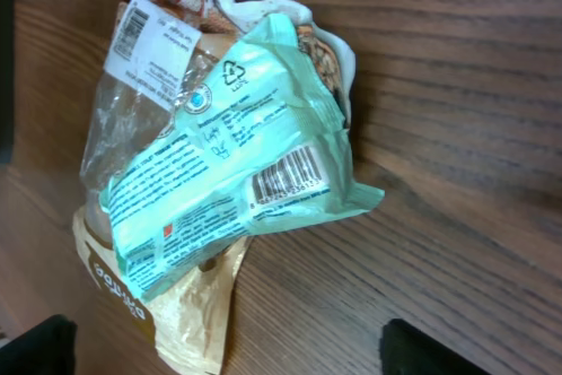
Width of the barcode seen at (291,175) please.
Approx. 1.3 centimeters.
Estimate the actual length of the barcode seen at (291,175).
Approx. 2.4 centimeters.
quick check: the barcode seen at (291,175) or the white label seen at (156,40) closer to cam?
The barcode.
